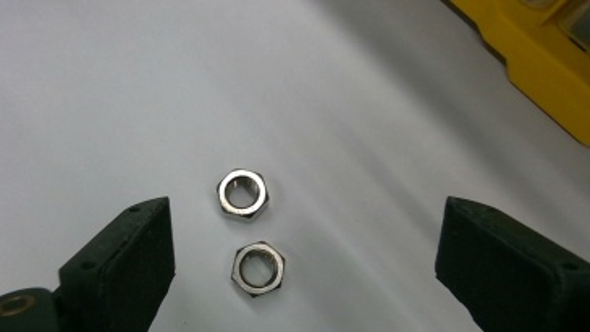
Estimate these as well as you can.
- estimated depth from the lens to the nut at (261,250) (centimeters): 14.6
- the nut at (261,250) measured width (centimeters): 2.2
